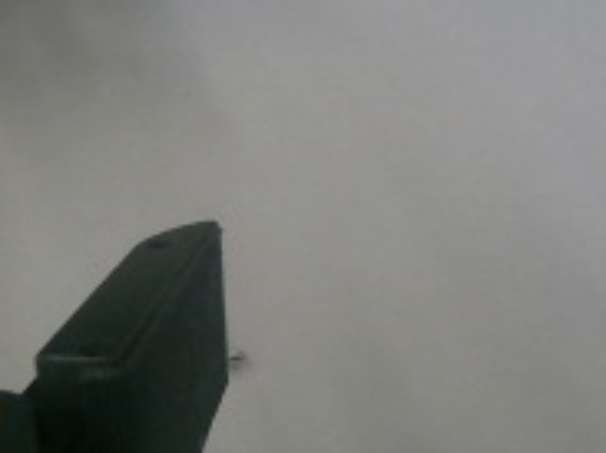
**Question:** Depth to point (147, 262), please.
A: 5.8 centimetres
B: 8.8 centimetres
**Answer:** B: 8.8 centimetres

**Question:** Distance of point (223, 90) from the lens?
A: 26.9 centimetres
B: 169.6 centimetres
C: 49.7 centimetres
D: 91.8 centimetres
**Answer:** A: 26.9 centimetres

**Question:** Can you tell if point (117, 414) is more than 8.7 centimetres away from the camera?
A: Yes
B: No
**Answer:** B: No

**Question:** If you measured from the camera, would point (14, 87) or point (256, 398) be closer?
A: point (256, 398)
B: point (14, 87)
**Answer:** A: point (256, 398)

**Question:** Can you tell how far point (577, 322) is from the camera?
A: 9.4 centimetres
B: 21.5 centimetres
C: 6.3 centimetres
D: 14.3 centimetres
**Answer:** B: 21.5 centimetres

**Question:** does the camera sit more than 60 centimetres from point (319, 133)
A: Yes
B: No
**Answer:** B: No

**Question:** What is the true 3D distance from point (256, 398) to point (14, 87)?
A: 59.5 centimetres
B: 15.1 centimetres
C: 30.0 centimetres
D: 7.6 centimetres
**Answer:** B: 15.1 centimetres

